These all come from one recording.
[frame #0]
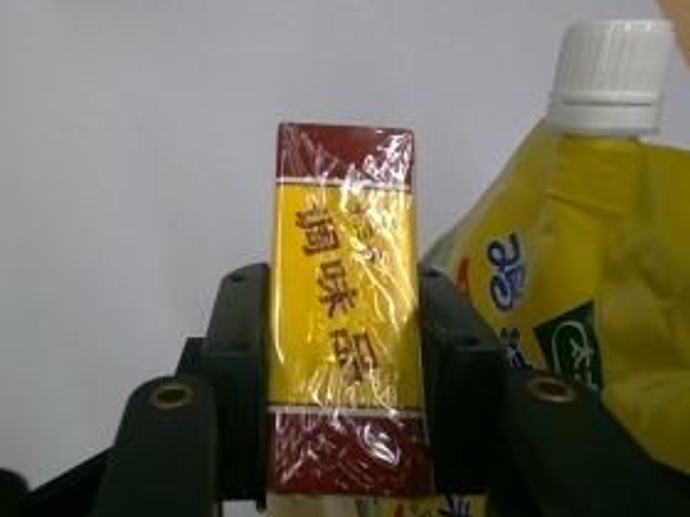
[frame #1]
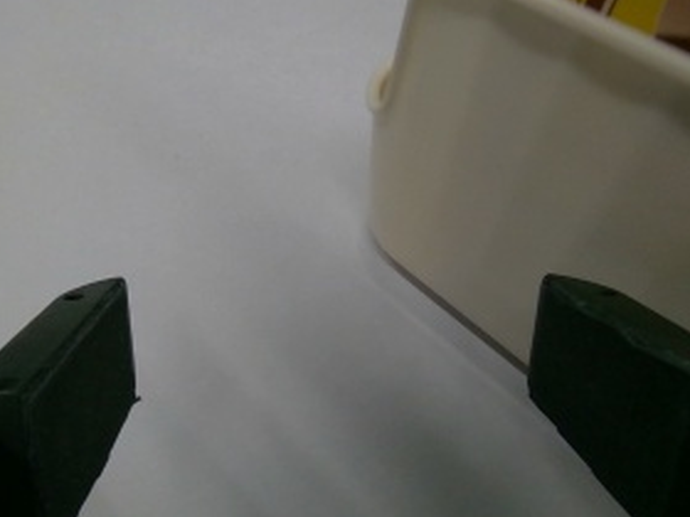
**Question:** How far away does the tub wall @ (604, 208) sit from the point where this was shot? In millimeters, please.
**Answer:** 96 millimetres.

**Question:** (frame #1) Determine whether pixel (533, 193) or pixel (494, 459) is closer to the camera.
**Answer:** Pixel (533, 193).

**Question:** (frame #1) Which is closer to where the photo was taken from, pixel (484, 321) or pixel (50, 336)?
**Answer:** Pixel (50, 336).

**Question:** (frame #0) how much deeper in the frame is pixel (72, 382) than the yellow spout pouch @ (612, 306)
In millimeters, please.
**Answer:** 139 millimetres.

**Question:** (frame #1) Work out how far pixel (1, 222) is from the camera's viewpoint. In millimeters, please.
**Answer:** 164 millimetres.

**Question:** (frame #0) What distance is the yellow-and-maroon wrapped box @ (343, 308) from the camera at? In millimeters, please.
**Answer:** 92 millimetres.

